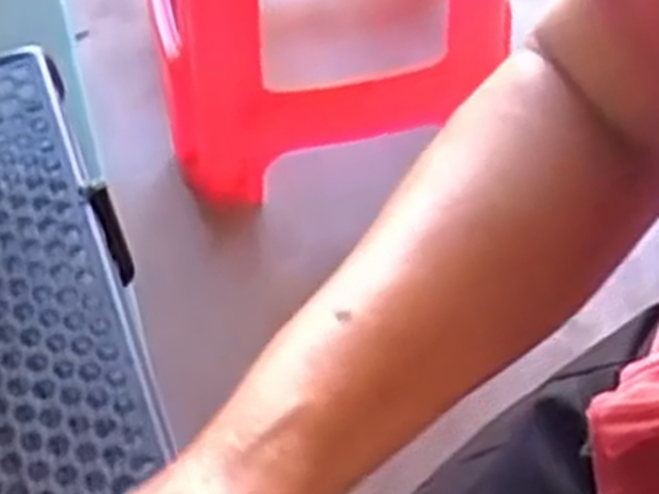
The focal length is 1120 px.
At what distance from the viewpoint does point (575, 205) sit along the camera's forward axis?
0.388 meters

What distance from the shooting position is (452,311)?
1.167 feet

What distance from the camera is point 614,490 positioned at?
44.9 cm

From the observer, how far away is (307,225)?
1.296 meters

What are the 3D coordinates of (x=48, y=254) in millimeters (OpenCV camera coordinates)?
(-113, 3, 452)

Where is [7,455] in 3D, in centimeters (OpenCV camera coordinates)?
(-11.5, 7.4, 40.4)

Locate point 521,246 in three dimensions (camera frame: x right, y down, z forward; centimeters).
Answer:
(6.4, 0.0, 37.5)

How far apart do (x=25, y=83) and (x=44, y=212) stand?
7.3 cm

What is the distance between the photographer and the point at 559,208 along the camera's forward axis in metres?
0.384

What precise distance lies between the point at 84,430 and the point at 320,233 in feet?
2.948

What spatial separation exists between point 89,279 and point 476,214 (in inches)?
6.52

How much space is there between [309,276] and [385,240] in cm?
93.9

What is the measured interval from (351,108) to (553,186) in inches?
32.66

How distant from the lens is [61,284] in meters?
0.443

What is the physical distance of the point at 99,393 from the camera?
41.5 centimetres

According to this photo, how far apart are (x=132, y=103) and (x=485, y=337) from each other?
1154mm

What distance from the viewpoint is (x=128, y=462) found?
405 millimetres

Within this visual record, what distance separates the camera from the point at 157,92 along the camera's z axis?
58.04 inches
